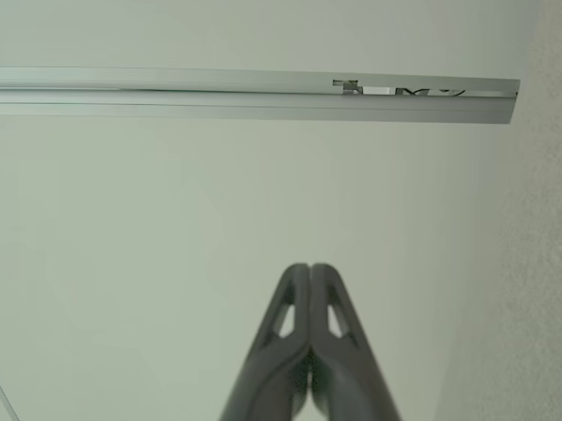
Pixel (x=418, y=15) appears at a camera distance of 61 cm.
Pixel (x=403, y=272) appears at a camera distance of 81 cm.
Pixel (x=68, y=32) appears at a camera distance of 66 cm.
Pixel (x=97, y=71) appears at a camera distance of 69 cm.
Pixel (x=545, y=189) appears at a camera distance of 28 cm.
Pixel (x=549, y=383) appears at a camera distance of 26 cm.
